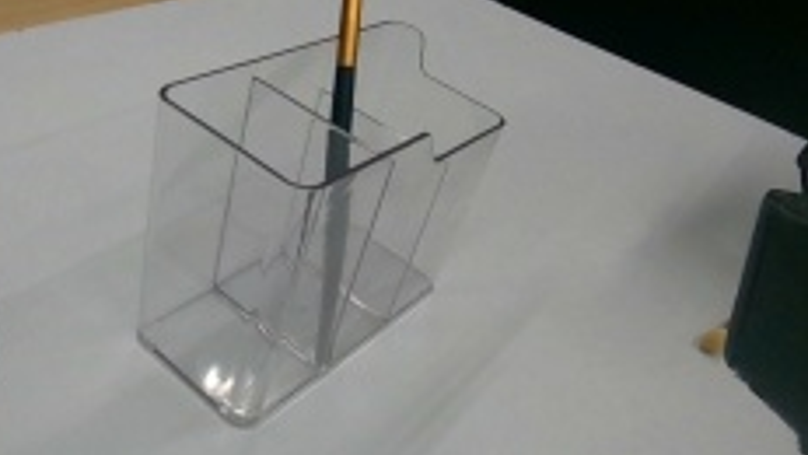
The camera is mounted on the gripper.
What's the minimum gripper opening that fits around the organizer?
148 millimetres.

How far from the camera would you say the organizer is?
210 millimetres.

